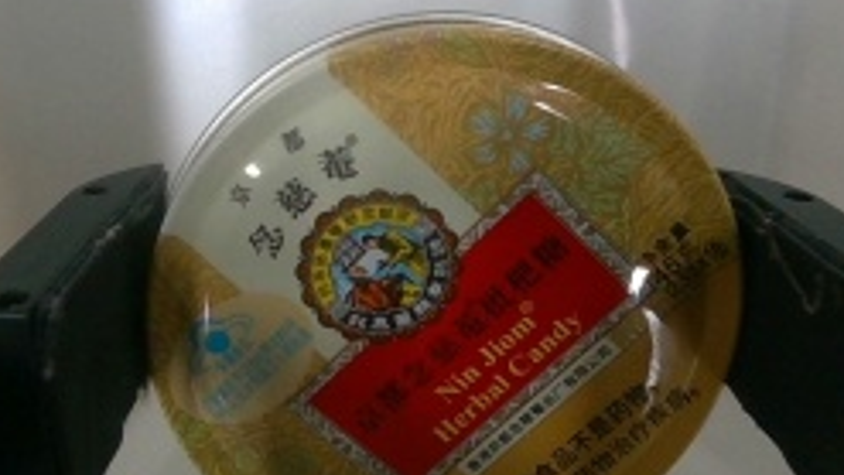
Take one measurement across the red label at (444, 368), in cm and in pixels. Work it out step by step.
Real size ≈ 3.4 cm
Edge pixels: (364, 445), (583, 239)
Size in the image = sqrt((583 - 364)^2 + (445 - 239)^2) = 301 px
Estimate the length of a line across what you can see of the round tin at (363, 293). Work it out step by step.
Real size ≈ 6.6 cm
Edge pixels: (152, 293), (736, 293)
Size in the image = 736 - 152 = 584 px
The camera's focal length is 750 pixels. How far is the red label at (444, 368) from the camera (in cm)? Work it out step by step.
Distance from the camera = focal length * real size / size in the image = 750 * 3.4 / 301 = 8.5 cm
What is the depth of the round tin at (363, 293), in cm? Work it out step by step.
Distance from the camera = focal length * real size / size in the image = 750 * 6.6 / 584 = 8.5 cm
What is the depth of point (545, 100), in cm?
7.6
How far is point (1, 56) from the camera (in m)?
0.137
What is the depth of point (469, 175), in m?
0.078
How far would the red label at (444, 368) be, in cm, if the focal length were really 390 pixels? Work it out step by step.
Distance from the camera = focal length * real size / size in the image = 390 * 3.4 / 301 = 4.4 cm
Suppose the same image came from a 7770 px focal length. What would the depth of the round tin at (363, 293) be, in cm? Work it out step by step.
Distance from the camera = focal length * real size / size in the image = 7770 * 6.6 / 584 = 87.8 cm
